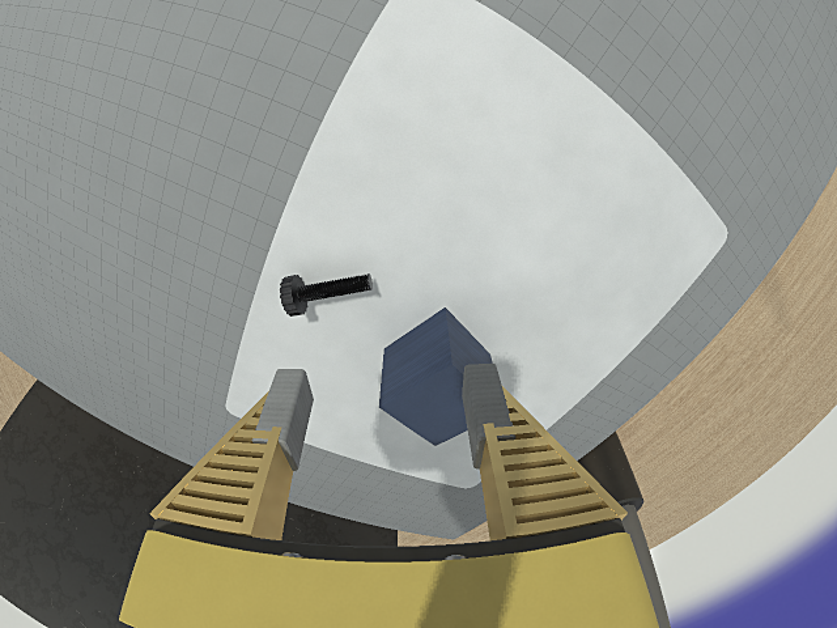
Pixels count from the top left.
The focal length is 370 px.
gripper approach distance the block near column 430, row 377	50 millimeters
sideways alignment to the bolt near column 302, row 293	Left: 52 millimeters
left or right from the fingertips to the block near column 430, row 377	Right
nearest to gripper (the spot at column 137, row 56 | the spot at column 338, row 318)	The spot at column 338, row 318
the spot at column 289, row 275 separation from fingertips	122 millimeters
